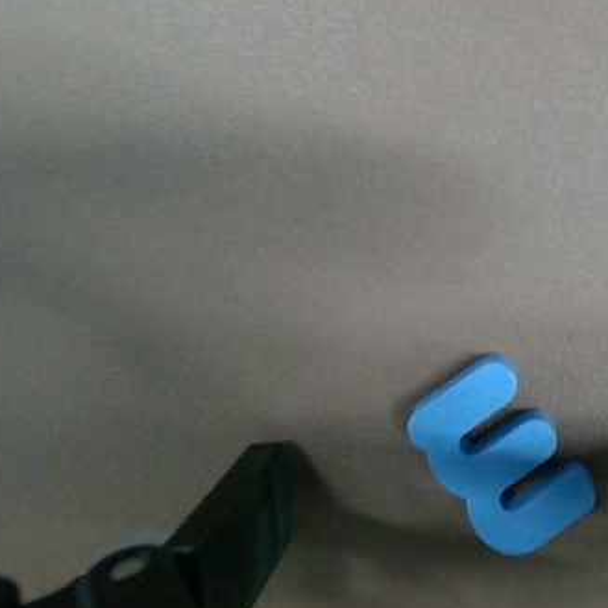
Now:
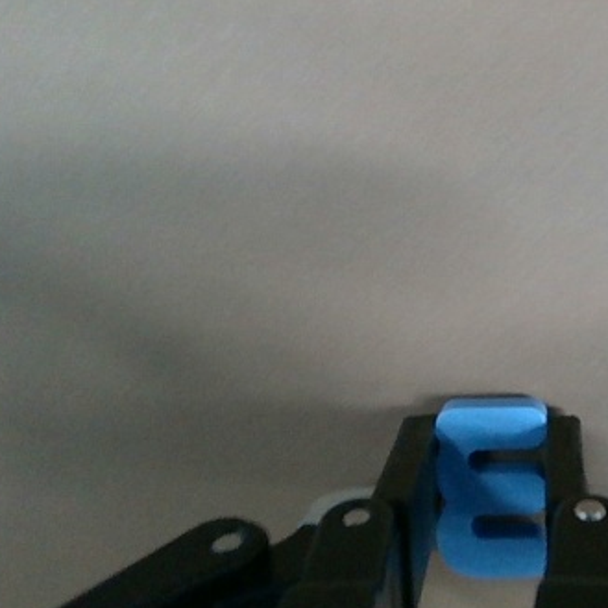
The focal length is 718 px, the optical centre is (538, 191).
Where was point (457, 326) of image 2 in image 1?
[554, 208]
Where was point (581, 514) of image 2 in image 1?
on the gripper
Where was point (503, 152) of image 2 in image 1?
[607, 20]
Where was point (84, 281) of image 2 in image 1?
[144, 151]
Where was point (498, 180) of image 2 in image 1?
[601, 50]
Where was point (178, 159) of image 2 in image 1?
[250, 19]
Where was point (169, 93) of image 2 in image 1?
out of view
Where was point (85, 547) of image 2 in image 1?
[144, 441]
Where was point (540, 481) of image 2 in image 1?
moved
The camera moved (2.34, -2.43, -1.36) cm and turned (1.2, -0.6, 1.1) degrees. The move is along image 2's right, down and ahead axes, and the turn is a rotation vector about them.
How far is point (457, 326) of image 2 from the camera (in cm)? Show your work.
In image 1: (554, 208)
Lens distortion: small
Without the rotation = (554, 208) rotated by (-1.2, 0.6, -1.1) degrees = (562, 223)
Shift in x = 562 - 457 = 105 px
Pixels from centre = 562 - 538 = 24 px
Depth = (focal length * move right - pixels from centre * move ahead) / shift = (718 * 2.34 - 24 * (-1.36)) / 105 = (1680.12 - (-32.64)) / 105 = 1712.76 / 105 = 16.3 cm
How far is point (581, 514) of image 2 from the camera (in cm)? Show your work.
In image 1: it moves with the camera, so can't triangulate
Depth ≈ 11.5 cm
